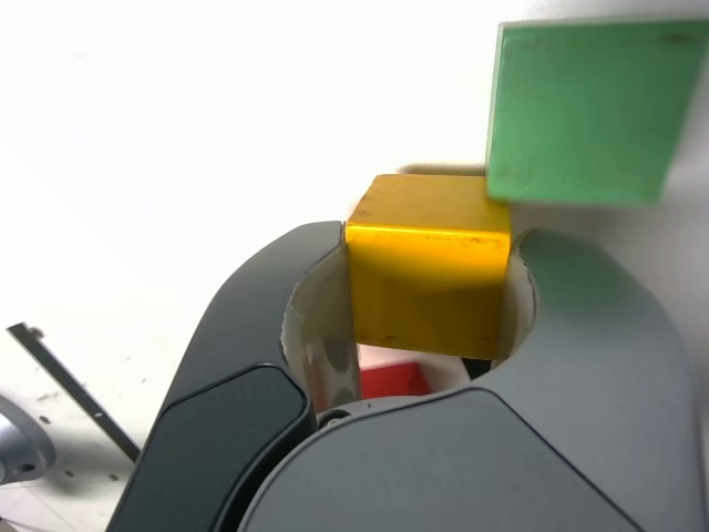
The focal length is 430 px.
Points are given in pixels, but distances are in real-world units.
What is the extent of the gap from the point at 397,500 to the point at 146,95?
6.79 inches

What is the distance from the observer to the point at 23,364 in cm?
29.3

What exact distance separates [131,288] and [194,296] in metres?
0.038

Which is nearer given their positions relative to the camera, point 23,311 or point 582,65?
point 582,65

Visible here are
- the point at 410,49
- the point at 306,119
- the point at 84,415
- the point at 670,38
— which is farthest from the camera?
the point at 84,415

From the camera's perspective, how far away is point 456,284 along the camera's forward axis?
108mm

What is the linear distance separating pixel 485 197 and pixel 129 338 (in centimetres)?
21.9

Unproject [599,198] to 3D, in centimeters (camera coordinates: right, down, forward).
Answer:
(6.1, -1.7, 10.5)

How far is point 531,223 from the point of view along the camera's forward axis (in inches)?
6.07

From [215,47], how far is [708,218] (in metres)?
0.175

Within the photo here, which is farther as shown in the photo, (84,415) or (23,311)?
(84,415)

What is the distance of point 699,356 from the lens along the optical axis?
16.2 cm

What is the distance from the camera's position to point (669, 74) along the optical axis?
3.53 inches

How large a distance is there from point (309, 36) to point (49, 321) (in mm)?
235

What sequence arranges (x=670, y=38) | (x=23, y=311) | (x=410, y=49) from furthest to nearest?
(x=23, y=311) > (x=410, y=49) > (x=670, y=38)

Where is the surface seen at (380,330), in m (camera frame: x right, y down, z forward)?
(0.008, 0.018, 0.121)

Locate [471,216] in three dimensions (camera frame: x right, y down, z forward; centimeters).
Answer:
(3.0, -1.2, 10.8)

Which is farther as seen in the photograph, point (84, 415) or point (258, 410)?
point (84, 415)

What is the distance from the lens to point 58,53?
0.168m

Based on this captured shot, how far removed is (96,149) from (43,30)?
0.150 feet

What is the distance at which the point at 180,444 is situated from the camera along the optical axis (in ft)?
0.209

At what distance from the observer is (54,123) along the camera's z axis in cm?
18.5

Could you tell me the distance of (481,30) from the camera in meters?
0.128
